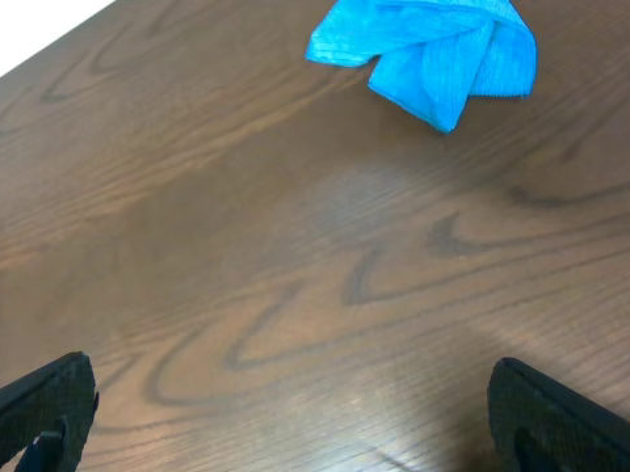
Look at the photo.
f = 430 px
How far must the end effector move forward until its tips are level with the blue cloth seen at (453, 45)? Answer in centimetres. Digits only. 37.3
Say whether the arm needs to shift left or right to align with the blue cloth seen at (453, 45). right
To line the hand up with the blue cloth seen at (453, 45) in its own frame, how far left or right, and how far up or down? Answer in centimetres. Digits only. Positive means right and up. 15.6, 6.7
